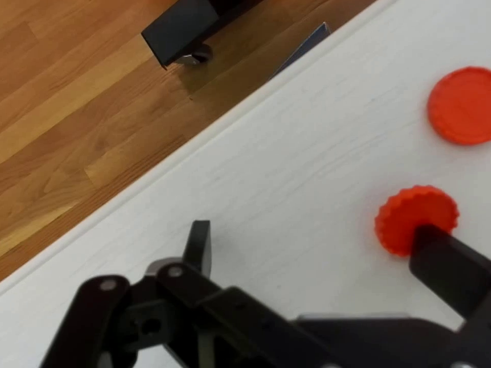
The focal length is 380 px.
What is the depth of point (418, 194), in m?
0.149
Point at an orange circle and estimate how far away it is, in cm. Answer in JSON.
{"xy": [397, 217], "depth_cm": 15.1}
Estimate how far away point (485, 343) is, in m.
0.077
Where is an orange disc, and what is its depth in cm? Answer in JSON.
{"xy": [471, 105], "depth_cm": 15.0}
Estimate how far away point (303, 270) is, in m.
0.162
